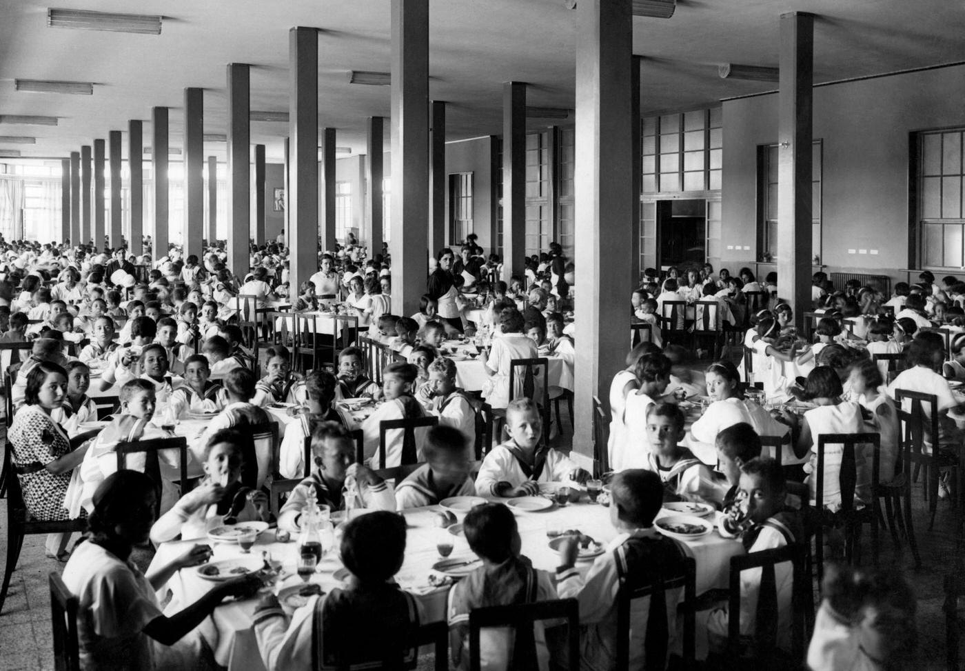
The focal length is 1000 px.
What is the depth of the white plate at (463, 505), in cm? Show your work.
Edges: (439, 508), (488, 500)
Actual span ≈ 18.3 cm
Apparent span = √((488 − 439)² + (508 − 500)²) = 50 px
Depth = focal length × actual span ÷ apparent span = 1000 × 18.3 ÷ 50 = 366.0 cm
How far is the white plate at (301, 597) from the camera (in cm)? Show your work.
Edges: (283, 610), (320, 585)
Actual span ≈ 12.4 cm
Apparent span = √((320 − 283)² + (610 − 585)²) = 45 px
Depth = focal length × actual span ÷ apparent span = 1000 × 12.4 ÷ 45 = 275.6 cm
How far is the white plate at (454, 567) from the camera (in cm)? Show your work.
Edges: (433, 565), (482, 564)
Actual span ≈ 15.1 cm
Apparent span = √((482 − 433)² + (565 − 564)²) = 49 px
Depth = focal length × actual span ÷ apparent span = 1000 × 15.1 ÷ 49 = 308.2 cm
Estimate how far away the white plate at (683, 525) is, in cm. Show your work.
Edges: (654, 522), (711, 533)
Actual span ≈ 19.8 cm
Apparent span = √((711 − 654)² + (533 − 522)²) = 58 px
Depth = focal length × actual span ÷ apparent span = 1000 × 19.8 ÷ 58 = 341.4 cm
